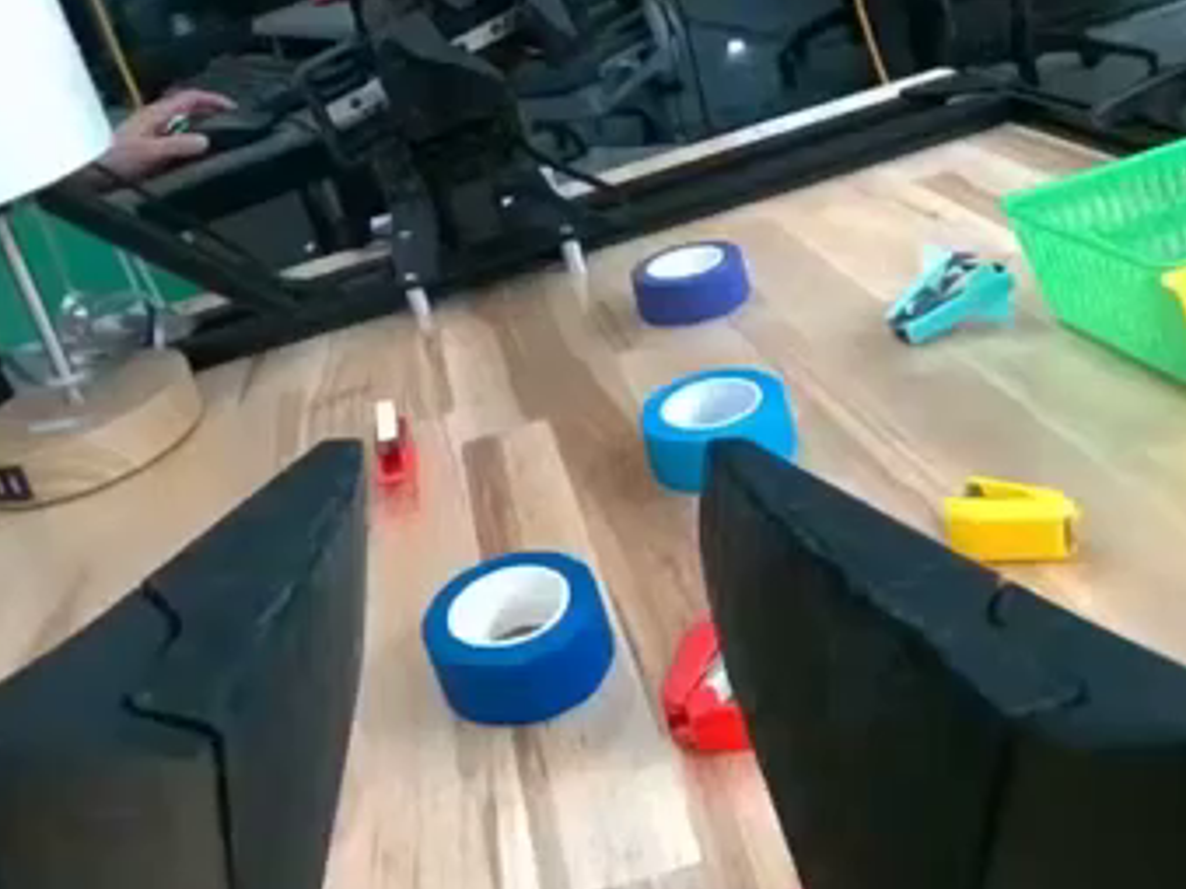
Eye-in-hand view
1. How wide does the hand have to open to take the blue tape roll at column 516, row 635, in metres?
0.057
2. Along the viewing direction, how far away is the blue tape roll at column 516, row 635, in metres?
0.385
